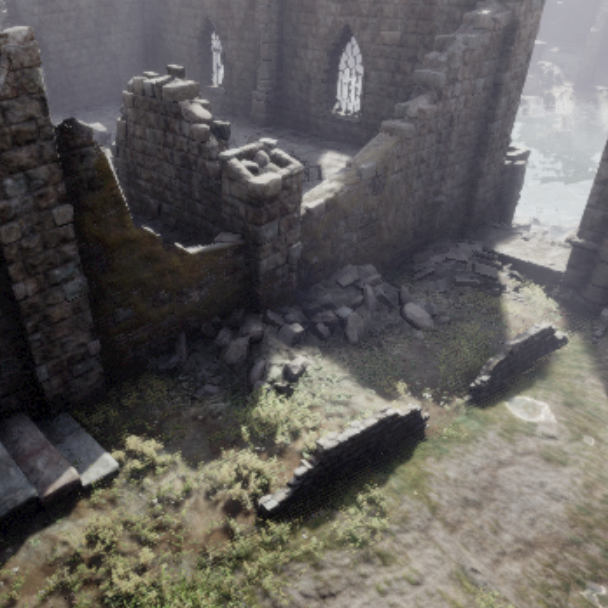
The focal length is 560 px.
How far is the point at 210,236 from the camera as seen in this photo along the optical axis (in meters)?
14.8

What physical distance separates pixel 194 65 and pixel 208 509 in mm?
24476

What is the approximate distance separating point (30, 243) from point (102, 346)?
301 centimetres

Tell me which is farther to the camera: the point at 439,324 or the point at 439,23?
the point at 439,23

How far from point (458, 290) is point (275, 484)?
969cm

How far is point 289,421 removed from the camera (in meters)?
11.1

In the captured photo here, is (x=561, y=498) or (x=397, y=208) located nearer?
(x=561, y=498)

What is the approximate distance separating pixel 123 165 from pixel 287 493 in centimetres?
1185

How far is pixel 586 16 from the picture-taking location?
171 ft

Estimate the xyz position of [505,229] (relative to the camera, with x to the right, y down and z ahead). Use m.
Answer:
(6.64, -2.48, 20.46)

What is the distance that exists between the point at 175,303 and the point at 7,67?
581cm

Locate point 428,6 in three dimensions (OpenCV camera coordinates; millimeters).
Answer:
(3770, -9377, 18869)

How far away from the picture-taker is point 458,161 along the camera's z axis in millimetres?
18666

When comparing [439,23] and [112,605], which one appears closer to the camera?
[112,605]

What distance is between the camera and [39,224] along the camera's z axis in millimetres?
8898

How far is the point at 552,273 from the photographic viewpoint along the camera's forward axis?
1819 centimetres

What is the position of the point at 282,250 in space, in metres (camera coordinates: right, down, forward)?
(-0.60, -1.26, 13.58)

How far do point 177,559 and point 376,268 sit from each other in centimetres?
1118

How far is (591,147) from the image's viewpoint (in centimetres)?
3953

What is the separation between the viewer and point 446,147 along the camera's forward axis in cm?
1784

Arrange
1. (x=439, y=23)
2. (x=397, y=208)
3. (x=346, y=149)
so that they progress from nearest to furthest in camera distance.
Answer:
1. (x=397, y=208)
2. (x=439, y=23)
3. (x=346, y=149)

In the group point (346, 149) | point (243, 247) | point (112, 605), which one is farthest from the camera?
point (346, 149)

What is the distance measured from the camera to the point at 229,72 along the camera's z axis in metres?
26.3
